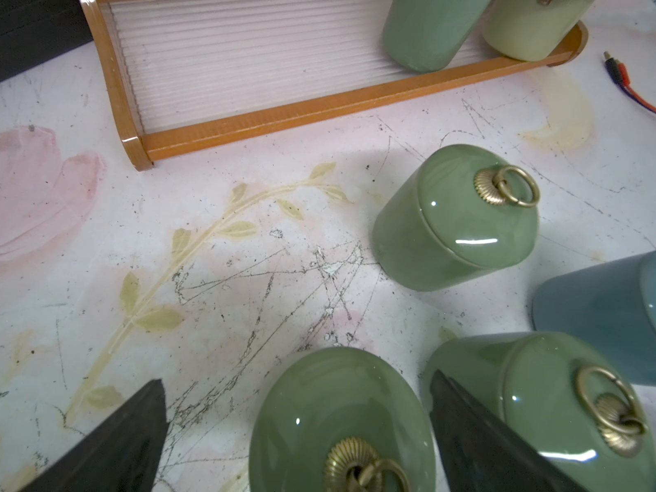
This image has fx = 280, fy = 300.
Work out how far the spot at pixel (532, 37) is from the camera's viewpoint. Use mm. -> 296
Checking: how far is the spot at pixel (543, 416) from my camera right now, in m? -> 0.127
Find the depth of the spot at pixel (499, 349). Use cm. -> 15.1
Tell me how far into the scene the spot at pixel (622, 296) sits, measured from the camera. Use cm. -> 18.7
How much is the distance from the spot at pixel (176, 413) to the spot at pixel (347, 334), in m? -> 0.118
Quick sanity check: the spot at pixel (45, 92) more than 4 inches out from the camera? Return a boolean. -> True
